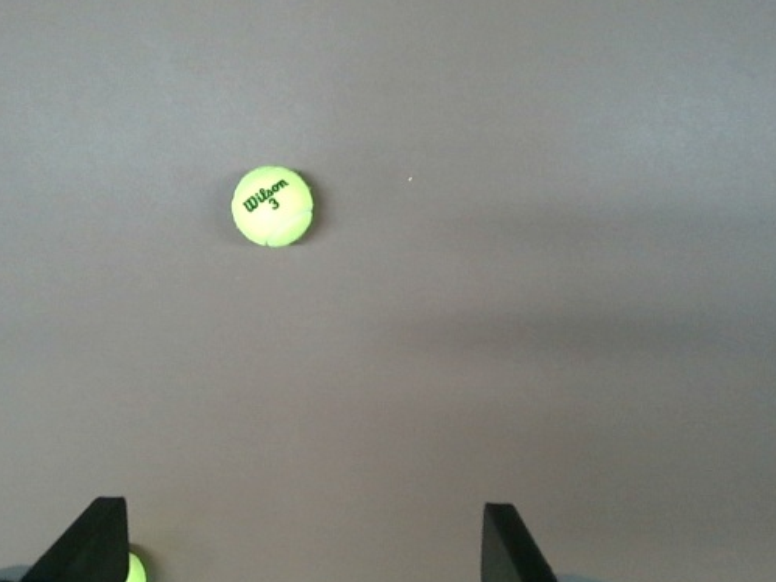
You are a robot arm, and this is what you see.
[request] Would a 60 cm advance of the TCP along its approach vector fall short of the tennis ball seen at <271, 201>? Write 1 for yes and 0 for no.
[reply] 0
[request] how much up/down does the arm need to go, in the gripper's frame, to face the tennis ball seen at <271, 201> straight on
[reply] up: 12.0 cm
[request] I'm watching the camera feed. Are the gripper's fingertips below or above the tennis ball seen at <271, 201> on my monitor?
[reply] below
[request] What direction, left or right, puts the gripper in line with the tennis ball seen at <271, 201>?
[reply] left
